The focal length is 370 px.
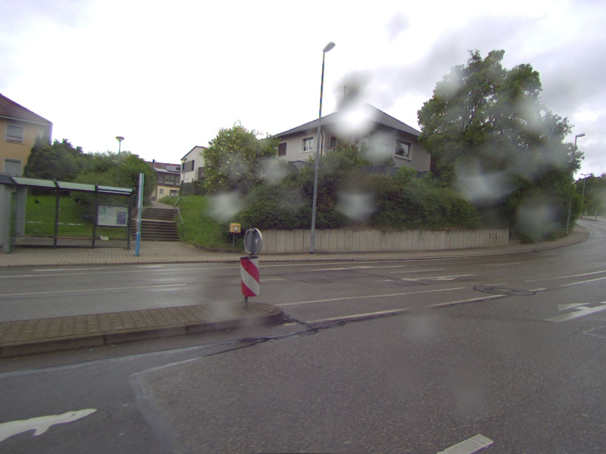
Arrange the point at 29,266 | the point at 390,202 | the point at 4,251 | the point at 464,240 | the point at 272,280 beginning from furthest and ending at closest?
1. the point at 464,240
2. the point at 390,202
3. the point at 4,251
4. the point at 29,266
5. the point at 272,280

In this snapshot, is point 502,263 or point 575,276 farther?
point 502,263

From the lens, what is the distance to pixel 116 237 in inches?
794

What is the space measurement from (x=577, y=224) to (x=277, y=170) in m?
49.8

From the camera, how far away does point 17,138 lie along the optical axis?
31.7 m

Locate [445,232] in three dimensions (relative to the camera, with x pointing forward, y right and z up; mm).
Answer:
(24728, 9400, -346)

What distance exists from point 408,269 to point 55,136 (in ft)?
103

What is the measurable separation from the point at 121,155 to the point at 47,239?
13.2 metres

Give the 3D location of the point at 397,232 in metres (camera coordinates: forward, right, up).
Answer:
(22.53, 5.65, -0.33)

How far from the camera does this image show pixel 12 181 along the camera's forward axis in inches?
690

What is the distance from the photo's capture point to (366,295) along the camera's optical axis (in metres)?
8.02

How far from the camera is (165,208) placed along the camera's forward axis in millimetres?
26361

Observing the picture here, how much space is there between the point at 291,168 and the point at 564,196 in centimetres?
3314

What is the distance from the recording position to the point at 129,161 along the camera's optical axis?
89.9ft

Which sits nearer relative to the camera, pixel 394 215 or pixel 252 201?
pixel 252 201

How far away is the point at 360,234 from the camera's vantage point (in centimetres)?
2123

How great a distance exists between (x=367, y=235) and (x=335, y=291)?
13717mm

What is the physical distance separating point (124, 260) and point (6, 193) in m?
5.34

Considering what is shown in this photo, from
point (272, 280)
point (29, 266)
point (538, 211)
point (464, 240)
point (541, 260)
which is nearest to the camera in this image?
point (272, 280)

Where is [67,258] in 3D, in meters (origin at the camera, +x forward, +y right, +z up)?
(13.28, -8.49, -1.11)

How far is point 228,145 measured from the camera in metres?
21.9

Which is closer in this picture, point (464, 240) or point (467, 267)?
point (467, 267)

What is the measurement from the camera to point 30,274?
9.73 meters
